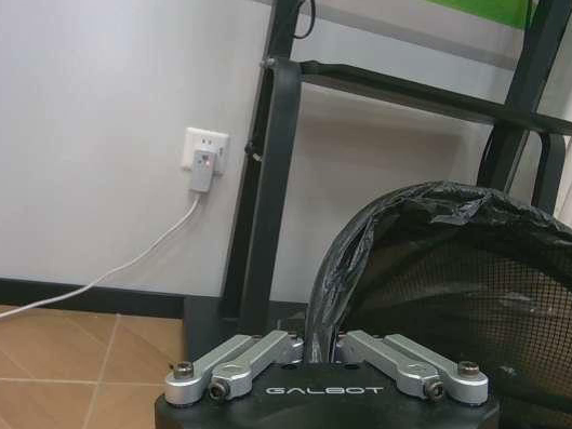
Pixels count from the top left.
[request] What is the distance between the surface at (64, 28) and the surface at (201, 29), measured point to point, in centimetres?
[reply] ~24.2 cm.
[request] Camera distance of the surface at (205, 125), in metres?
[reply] ~0.866 m.
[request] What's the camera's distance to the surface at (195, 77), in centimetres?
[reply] ~83.6 cm.
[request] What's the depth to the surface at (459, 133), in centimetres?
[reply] ~97.5 cm.
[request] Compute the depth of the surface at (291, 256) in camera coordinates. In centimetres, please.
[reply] ~98.1 cm.
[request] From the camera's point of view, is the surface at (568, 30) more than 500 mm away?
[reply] Yes.
